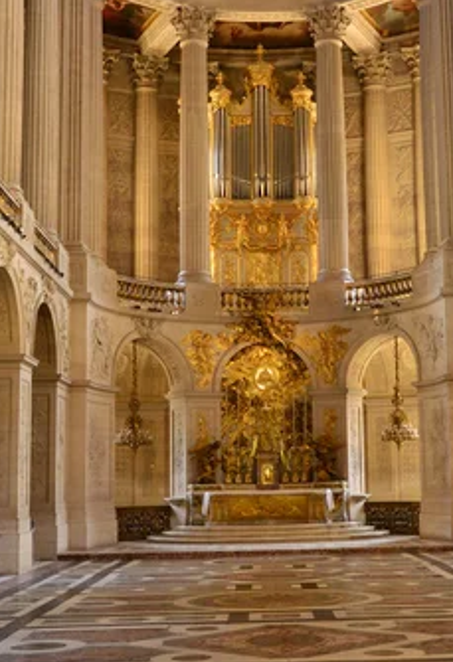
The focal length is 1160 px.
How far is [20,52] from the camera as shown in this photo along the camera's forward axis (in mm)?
21122

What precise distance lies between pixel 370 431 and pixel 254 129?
29.8ft

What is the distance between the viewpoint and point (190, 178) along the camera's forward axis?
97.8 ft

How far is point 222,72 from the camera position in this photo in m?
34.3

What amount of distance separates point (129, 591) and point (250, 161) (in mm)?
18817

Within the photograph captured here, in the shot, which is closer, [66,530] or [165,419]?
[66,530]

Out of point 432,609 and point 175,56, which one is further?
point 175,56

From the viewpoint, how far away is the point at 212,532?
25.4m

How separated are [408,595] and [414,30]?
22.3m

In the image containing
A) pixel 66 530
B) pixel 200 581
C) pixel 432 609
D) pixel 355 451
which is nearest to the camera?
pixel 432 609

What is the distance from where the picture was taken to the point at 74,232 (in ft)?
83.9

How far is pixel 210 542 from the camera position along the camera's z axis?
24.9 meters

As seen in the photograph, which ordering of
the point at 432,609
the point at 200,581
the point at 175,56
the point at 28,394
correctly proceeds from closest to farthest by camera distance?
the point at 432,609 → the point at 200,581 → the point at 28,394 → the point at 175,56

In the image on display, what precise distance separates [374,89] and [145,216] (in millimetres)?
7564

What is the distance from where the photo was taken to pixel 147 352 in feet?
104

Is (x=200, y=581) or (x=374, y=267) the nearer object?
(x=200, y=581)

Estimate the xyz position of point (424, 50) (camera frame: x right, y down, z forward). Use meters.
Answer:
(4.77, -6.78, 27.53)

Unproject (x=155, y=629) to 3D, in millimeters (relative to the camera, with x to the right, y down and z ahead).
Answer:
(-712, 3005, 11763)

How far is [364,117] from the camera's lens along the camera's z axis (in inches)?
1302

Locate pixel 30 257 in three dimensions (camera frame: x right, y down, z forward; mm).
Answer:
(-3422, -1285, 20449)

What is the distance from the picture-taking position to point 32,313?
67.6 ft

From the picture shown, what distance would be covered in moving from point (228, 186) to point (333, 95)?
13.2ft

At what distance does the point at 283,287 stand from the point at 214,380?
9.98 ft
